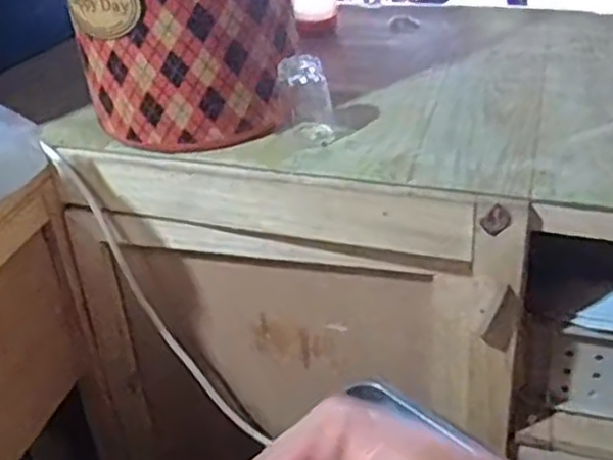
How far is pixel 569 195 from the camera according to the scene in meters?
0.749

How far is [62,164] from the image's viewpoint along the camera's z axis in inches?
35.99

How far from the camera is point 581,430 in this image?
0.940 metres

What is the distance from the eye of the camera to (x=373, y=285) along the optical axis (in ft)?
3.001

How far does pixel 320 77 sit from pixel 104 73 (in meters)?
0.254

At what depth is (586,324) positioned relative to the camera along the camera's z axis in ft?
2.936

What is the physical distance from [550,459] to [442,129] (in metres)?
0.428

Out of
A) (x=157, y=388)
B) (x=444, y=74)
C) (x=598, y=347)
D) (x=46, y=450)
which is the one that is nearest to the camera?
(x=598, y=347)

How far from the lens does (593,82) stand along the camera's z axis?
0.987m

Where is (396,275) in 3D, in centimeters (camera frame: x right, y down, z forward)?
(10.6, 5.3, 89.5)

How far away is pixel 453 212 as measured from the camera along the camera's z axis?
787 millimetres

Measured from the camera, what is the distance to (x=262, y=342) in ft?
3.352

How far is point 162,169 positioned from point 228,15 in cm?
20.2

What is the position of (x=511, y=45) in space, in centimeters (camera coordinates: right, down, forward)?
(30.6, -27.6, 110.2)

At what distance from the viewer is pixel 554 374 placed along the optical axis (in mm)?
953

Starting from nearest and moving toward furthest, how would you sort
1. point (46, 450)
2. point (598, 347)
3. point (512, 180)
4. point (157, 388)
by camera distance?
point (512, 180), point (598, 347), point (157, 388), point (46, 450)

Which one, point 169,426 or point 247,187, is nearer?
point 247,187

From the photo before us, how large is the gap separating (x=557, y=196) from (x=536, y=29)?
49.2 cm

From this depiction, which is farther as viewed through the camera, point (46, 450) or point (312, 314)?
point (46, 450)

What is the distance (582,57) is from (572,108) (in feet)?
0.535

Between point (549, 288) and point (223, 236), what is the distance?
0.390 m

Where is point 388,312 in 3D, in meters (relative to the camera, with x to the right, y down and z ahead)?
(0.100, 0.099, 0.929)
